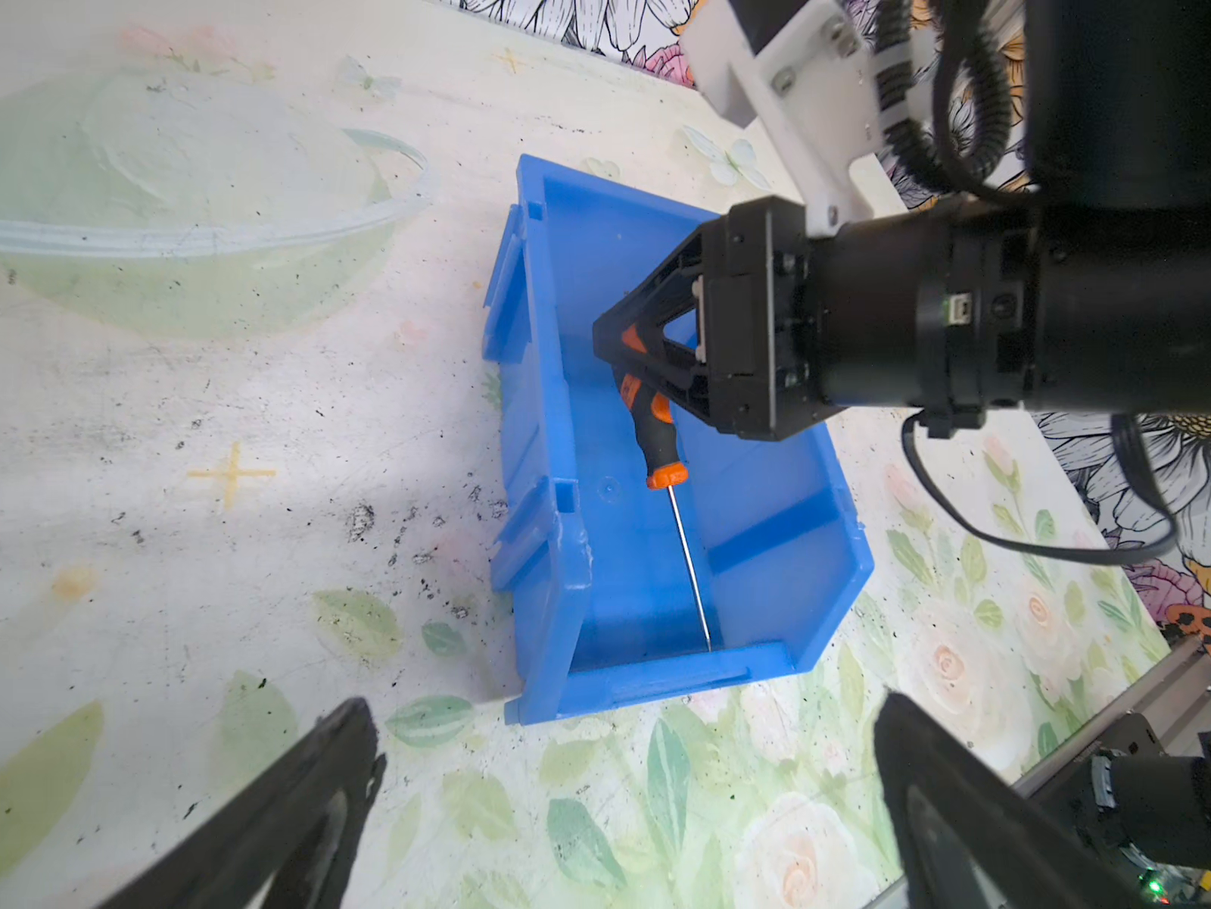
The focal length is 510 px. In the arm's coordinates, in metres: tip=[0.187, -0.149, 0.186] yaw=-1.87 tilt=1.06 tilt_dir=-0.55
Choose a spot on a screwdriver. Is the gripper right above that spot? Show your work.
Screwdriver: at (655, 433)
Where the gripper would land: (465, 757)
Error right in the image: about 0.049 m
Error up in the image: about 0.116 m
Image right, in the arm's axes = (cos(yaw), sin(yaw)) = (cos(-1.87), sin(-1.87)) = (-0.295, -0.956)
Image up, in the arm's axes = (-sin(yaw), cos(yaw)) = (0.956, -0.295)
Move = error right * image right + error up * image up = 0.049 * (-0.295, -0.956) + 0.116 * (0.956, -0.295) = (0.096, -0.081) m
Goal = tip + move = (0.187, -0.149) + (0.096, -0.081) = (0.283, -0.230) m
Length of the move = sqrt(0.096^2 + (-0.081)^2) = 0.126 m
Lined up (within 0.02 m)? 0.126 >= 0.02, so no
